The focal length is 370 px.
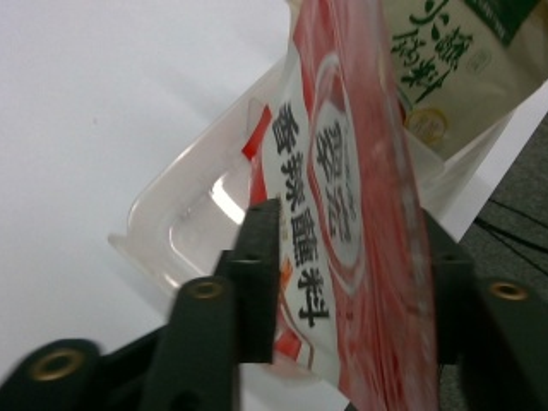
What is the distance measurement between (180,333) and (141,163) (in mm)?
249

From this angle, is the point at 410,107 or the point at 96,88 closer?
the point at 410,107

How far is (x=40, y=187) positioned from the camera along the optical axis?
0.279 meters

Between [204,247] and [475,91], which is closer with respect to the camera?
[475,91]

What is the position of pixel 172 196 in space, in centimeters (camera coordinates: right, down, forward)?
(-7.5, -0.7, 28.2)

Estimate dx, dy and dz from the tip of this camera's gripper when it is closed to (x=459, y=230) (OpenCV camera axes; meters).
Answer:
(0.132, 0.011, 0.175)

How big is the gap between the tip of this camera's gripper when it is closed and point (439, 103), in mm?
171

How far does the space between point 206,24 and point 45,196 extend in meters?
0.192

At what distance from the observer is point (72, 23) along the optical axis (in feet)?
1.062

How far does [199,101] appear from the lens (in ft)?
1.010

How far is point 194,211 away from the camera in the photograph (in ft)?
0.916

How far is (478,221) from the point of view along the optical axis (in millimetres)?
943

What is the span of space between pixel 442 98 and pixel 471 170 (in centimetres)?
5.1

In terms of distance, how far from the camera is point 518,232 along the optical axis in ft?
3.091

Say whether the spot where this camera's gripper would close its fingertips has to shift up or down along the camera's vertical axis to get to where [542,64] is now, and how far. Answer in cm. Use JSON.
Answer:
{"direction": "up", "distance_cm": 7.7}

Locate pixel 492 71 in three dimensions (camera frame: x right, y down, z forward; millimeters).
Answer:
(126, -77, 204)

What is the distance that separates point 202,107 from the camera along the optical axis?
307 millimetres

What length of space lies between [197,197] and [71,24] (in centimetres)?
19.0

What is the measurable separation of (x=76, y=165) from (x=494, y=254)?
981mm

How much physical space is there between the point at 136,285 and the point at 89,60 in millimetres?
189

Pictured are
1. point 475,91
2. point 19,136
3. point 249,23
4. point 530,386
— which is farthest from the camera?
point 249,23

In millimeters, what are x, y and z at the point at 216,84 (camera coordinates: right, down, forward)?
(-47, -101, 314)

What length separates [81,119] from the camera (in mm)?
297

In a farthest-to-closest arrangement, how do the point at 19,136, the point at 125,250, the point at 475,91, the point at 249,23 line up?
the point at 249,23 → the point at 19,136 → the point at 125,250 → the point at 475,91

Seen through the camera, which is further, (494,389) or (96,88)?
(96,88)

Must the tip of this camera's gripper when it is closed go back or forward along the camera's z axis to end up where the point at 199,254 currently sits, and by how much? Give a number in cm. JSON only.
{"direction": "forward", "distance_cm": 15.8}

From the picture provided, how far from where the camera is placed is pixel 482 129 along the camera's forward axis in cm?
22.5
